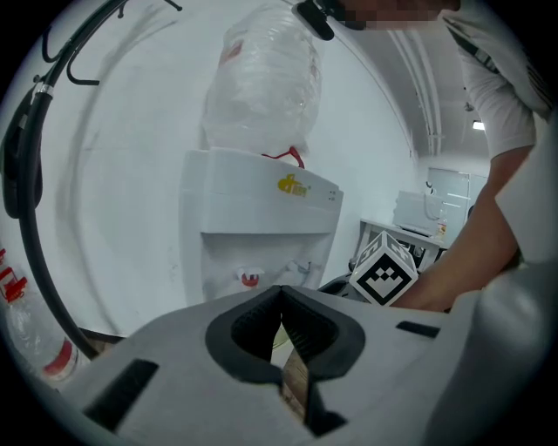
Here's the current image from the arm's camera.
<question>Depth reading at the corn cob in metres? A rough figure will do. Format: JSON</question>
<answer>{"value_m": null}</answer>
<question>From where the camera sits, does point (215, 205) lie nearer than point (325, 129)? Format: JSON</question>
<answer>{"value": true}</answer>
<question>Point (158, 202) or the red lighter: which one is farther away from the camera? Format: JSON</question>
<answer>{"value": null}</answer>
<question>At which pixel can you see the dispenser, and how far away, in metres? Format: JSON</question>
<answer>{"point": [261, 217], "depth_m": 0.18}</answer>
